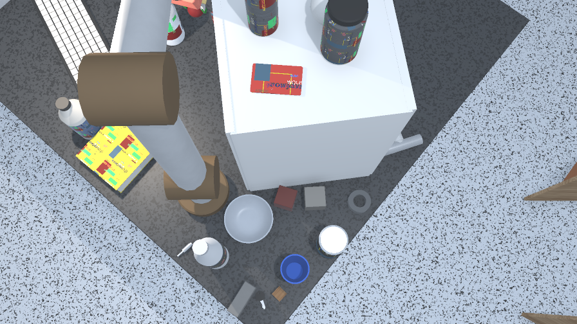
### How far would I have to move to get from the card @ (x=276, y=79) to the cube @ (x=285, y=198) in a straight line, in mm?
414 mm

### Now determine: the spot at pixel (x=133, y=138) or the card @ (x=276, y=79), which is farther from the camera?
the spot at pixel (x=133, y=138)

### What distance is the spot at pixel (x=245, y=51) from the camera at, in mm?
822 mm

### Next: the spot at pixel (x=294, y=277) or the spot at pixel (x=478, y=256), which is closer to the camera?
the spot at pixel (x=294, y=277)

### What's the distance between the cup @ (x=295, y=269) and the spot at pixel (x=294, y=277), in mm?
20 mm

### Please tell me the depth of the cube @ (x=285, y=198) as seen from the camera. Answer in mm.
1152 mm

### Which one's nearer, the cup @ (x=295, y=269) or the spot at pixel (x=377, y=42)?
the spot at pixel (x=377, y=42)

